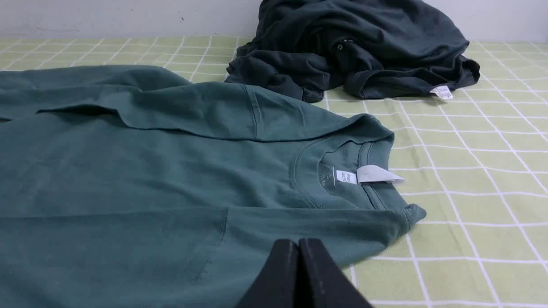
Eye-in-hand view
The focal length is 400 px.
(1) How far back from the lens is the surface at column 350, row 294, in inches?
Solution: 3.3 in
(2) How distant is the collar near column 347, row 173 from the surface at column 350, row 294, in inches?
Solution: 13.0 in
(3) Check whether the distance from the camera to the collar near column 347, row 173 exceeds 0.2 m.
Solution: yes
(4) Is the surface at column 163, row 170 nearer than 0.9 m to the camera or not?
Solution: yes
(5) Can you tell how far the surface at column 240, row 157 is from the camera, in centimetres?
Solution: 42.7 cm
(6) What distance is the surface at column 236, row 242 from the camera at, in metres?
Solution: 0.323 m
